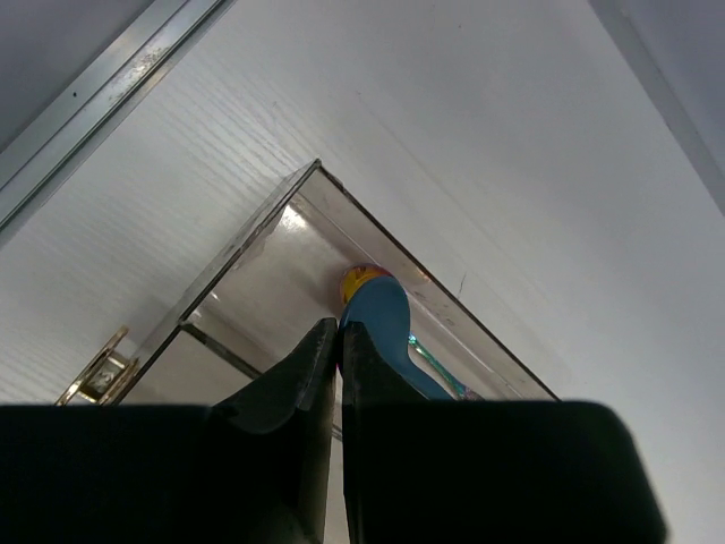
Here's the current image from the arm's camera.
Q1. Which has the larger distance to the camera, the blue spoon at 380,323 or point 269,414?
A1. blue spoon at 380,323

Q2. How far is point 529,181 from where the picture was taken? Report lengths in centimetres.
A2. 27.3

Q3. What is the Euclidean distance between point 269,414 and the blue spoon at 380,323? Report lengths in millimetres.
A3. 96

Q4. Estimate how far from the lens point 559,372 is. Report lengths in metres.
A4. 0.301

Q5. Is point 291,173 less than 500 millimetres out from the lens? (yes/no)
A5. yes

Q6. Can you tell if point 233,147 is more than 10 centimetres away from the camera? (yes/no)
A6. yes

